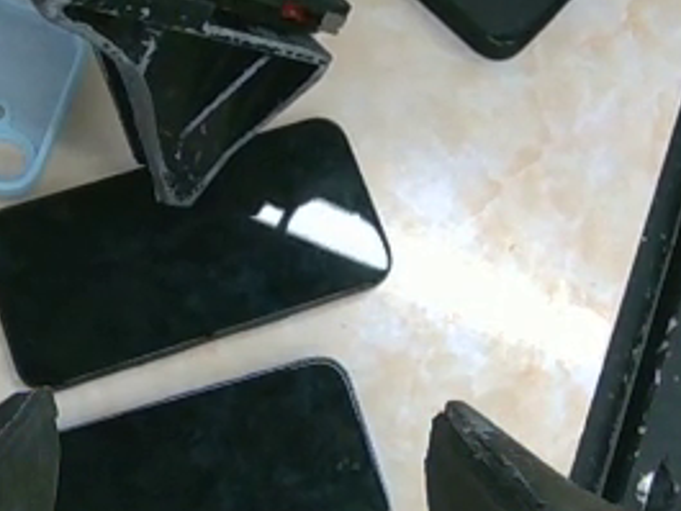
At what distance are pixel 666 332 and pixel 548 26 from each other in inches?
5.41

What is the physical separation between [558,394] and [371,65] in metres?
0.15

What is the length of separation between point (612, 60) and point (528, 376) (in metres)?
0.14

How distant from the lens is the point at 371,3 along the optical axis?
426 millimetres

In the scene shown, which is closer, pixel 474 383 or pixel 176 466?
pixel 176 466

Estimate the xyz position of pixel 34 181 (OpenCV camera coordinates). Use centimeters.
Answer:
(-11.5, -2.8, 36.8)

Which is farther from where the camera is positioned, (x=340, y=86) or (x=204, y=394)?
(x=340, y=86)

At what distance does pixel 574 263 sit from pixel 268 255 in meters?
0.13

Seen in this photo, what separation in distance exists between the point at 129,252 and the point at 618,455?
0.20 meters

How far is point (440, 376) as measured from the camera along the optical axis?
0.39 m

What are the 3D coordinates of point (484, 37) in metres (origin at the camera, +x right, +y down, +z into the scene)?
(0.058, -0.089, 0.425)

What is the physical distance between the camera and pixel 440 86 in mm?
424

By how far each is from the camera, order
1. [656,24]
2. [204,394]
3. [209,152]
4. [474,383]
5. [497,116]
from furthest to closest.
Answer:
[656,24] > [497,116] > [474,383] > [204,394] > [209,152]

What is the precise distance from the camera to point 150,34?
28.1 centimetres

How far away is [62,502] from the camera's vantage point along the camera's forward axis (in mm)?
339

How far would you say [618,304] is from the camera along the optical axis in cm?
41.9

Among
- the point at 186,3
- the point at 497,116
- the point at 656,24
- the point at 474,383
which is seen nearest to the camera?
the point at 186,3

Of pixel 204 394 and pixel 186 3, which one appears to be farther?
pixel 204 394

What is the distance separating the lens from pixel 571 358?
0.41m

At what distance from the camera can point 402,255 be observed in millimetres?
402

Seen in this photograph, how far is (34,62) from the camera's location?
0.38 meters

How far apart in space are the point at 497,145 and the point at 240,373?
5.66 inches

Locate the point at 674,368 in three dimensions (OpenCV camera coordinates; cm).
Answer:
(13.2, 4.6, 41.5)
